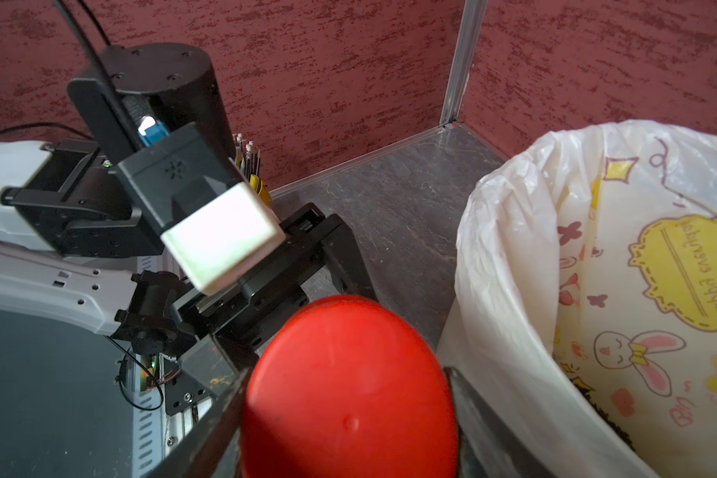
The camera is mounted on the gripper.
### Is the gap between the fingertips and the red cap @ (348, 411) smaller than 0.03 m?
yes

